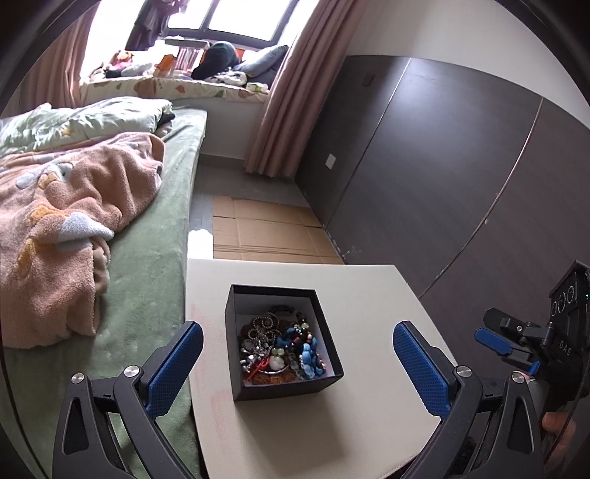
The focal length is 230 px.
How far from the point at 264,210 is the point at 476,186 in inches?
44.01

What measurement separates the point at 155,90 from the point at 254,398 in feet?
5.685

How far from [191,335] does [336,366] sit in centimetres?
17.1

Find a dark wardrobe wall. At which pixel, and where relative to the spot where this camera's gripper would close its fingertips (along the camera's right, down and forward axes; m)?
[461, 165], offset (0.588, -0.359, 0.476)

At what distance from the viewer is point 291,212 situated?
4.721 feet

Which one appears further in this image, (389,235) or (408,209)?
(389,235)

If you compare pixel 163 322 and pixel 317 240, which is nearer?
pixel 163 322

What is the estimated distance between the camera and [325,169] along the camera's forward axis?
1421 millimetres

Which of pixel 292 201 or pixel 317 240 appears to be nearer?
pixel 317 240

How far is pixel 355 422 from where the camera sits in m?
0.211

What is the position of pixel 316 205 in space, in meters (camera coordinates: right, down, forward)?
(0.134, -0.348, 1.512)

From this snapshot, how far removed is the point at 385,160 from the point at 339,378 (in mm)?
1020

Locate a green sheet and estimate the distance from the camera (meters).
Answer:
(155,276), 0.265 meters

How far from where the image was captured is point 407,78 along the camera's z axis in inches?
29.82

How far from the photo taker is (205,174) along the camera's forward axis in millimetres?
1439

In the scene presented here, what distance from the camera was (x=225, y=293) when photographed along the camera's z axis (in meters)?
0.293

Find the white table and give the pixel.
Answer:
[369, 313]

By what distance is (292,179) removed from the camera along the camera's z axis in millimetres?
1826

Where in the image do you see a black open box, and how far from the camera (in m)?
(274, 289), 0.255 m

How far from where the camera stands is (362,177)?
1.104m

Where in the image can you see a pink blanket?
(63, 228)

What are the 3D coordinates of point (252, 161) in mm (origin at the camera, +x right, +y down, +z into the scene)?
(-321, -677, 1507)
